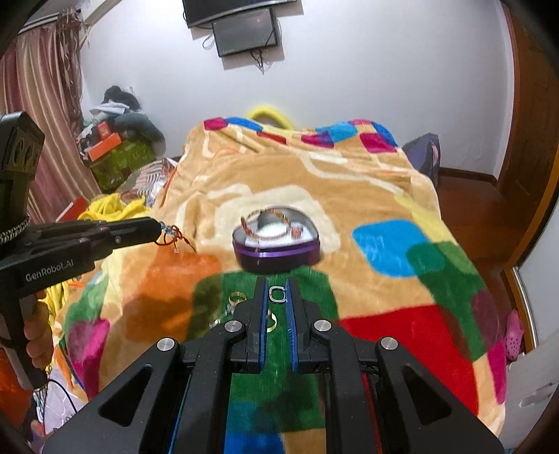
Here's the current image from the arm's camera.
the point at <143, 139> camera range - 147.1 centimetres
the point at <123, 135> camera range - 125.6 centimetres
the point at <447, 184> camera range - 125.9 centimetres
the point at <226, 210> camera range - 35.8 centimetres
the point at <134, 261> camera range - 23.5 centimetres
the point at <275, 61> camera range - 107.3 centimetres
